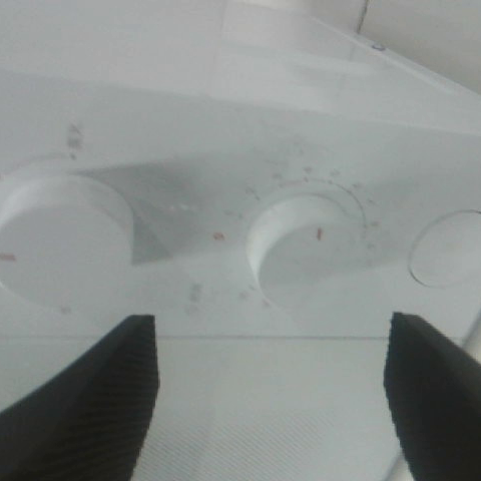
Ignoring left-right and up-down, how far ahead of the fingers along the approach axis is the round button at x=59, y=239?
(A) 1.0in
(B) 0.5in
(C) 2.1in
A
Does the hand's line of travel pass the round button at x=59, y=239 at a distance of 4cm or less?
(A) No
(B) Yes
A
